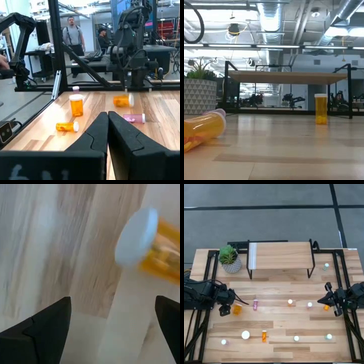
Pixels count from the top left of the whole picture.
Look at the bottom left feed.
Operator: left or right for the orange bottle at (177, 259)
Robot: Should be right.
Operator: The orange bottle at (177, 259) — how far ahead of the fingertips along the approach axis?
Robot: 0.9 inches more.
